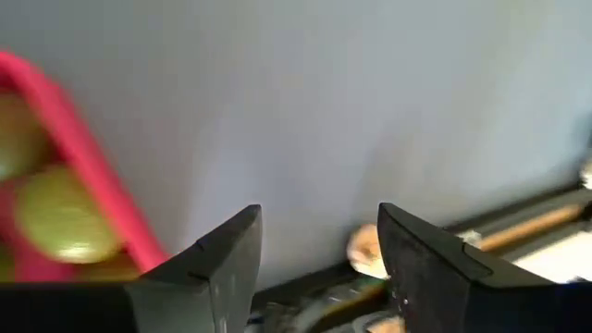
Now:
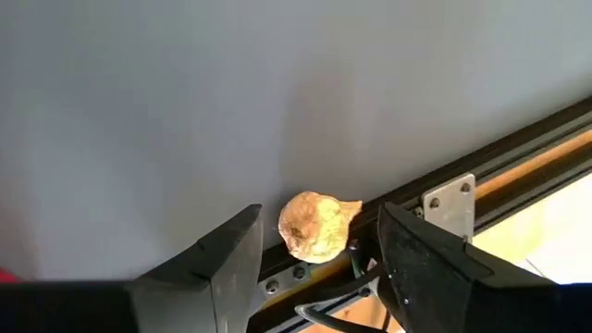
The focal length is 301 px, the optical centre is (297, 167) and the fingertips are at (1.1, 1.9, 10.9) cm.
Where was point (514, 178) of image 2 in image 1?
[508, 241]
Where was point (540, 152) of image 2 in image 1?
[526, 221]
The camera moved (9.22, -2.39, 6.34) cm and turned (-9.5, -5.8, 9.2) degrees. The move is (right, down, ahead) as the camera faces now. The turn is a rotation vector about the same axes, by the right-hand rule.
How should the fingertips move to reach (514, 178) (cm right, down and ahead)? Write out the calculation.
Match in image 1: (508, 241)
Lens distortion: small
Corrected for the turn = (508, 241) rotated by (9.5, 5.8, -9.2) degrees = (558, 155)
Shift in x = 558 - 514 = 44 px
Pixels from centre = 558 - 297 = 261 px
Depth = (focal length * move right - pixels from centre * move ahead) / shift = (301 * 9.22 - 261 * 6.34) / 44 = (2775.22 - 1654.74) / 44 = 1120.48 / 44 = 25.5 cm
Right of the camera ~ 18.8 cm
Down from the camera ~ 0.9 cm
From the fingertips = (right, down, depth) - fingertips = (18.8, 0.9, 25.5) - (1.1, 1.9, 10.9) = (17.7, -1.0, 14.6) cm
Is that point where the fingertips would close? no
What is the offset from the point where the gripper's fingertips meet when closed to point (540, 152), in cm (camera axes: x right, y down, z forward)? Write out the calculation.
Match in image 1: (526, 221)
Lens distortion: small
Corrected for the turn = (526, 221) rotated by (9.5, 5.8, -9.2) degrees = (579, 130)
Shift in x = 579 - 540 = 39 px
Pixels from centre = 579 - 297 = 282 px
Depth = (focal length * move right - pixels from centre * move ahead) / shift = (301 * 9.22 - 282 * 6.34) / 39 = (2775.22 - 1787.88) / 39 = 987.34 / 39 = 25.3 cm
Right of the camera ~ 20.8 cm
Down from the camera ~ -1.3 cm
From the fingertips = (right, down, depth) - fingertips = (20.8, -1.3, 25.3) - (1.1, 1.9, 10.9) = (19.7, -3.2, 14.4) cm
Is that point where the fingertips would close? no
